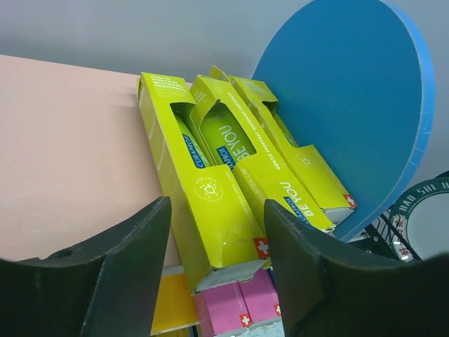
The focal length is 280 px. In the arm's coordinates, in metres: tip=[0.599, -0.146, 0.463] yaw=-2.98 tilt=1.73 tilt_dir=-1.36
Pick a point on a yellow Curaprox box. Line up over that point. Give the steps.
Yellow Curaprox box: at (219, 235)
Where the gripper would land: (216, 204)
Error right in the image: about 0.001 m
Error up in the image: about -0.019 m
Image right, in the arm's axes = (cos(yaw), sin(yaw)) = (cos(-2.98), sin(-2.98)) = (-0.987, -0.161)
Image up, in the arm's axes = (-sin(yaw), cos(yaw)) = (0.161, -0.987)
Move = error right * image right + error up * image up = 0.001 * (-0.987, -0.161) + (-0.019) * (0.161, -0.987) = (-0.004, 0.019) m
Target = tip + move = (0.599, -0.146) + (-0.004, 0.019) = (0.595, -0.127) m
Distance to move = sqrt((-0.004)^2 + 0.019^2) = 0.019 m
Lined up before the move (within 0.02 m)? 0.019 < 0.02, so yes
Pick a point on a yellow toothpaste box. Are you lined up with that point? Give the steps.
Yellow toothpaste box: at (229, 135)
Where the gripper would land: (216, 204)
Error right in the image: about 0.007 m
Error up in the image: about 0.062 m
Image right, in the arm's axes = (cos(yaw), sin(yaw)) = (cos(-2.98), sin(-2.98)) = (-0.987, -0.161)
Image up, in the arm's axes = (-sin(yaw), cos(yaw)) = (0.161, -0.987)
Move = error right * image right + error up * image up = 0.007 * (-0.987, -0.161) + 0.062 * (0.161, -0.987) = (0.003, -0.062) m
Target = tip + move = (0.599, -0.146) + (0.003, -0.062) = (0.602, -0.208) m
Distance to move = sqrt(0.003^2 + (-0.062)^2) = 0.062 m
Lined up (within 0.02 m)? 0.062 >= 0.02, so no
